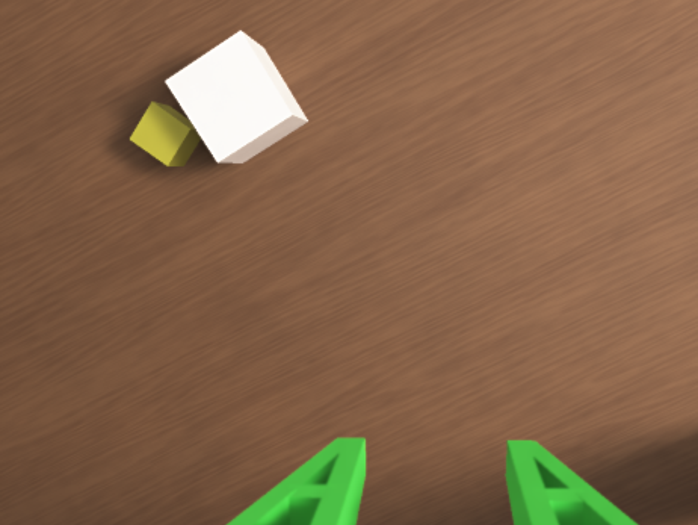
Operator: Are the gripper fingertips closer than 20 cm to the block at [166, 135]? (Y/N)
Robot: N.
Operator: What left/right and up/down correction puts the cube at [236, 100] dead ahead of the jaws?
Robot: 12 cm to the left, 8 cm up.
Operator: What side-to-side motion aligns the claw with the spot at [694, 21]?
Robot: 17 cm to the right.
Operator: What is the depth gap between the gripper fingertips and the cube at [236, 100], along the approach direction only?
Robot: About 30 cm.
